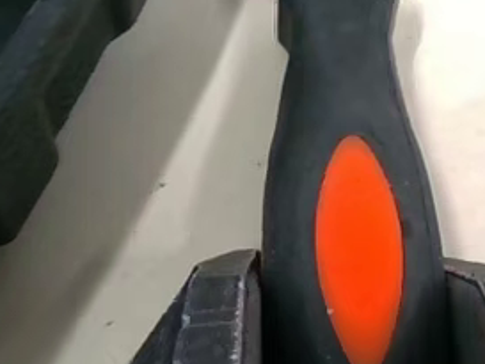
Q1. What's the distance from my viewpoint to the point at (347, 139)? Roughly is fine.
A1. approximately 11 cm

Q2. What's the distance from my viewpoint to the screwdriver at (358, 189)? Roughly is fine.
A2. approximately 10 cm

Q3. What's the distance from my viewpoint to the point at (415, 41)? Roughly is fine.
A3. approximately 13 cm

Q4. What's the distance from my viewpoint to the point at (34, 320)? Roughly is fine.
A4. approximately 10 cm

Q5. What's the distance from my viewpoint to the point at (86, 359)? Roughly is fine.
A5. approximately 10 cm

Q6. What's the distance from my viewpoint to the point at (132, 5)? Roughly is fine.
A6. approximately 12 cm

